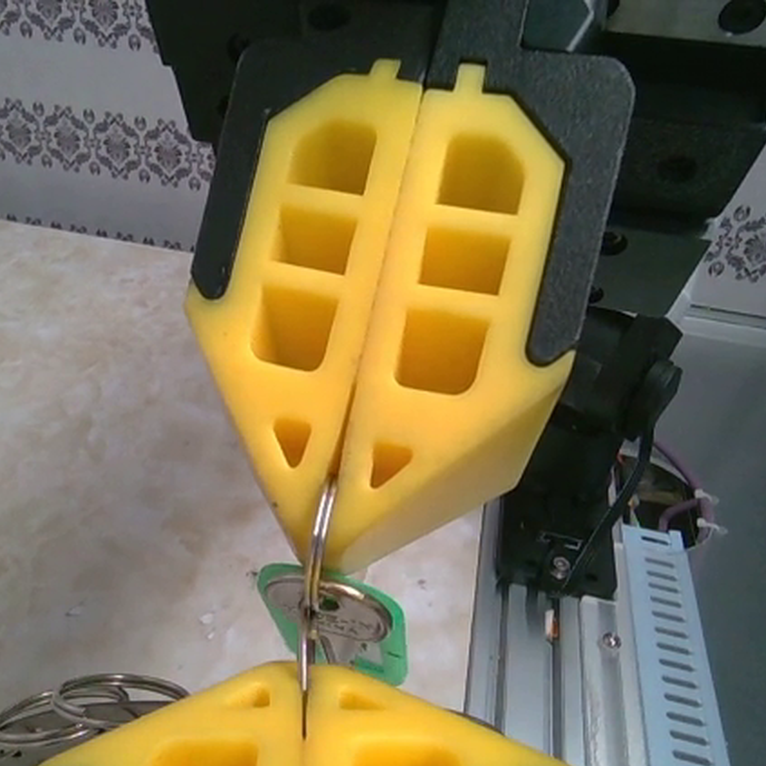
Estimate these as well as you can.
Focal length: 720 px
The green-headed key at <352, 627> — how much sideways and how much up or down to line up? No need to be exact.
0.01 m to the right; 0.01 m up

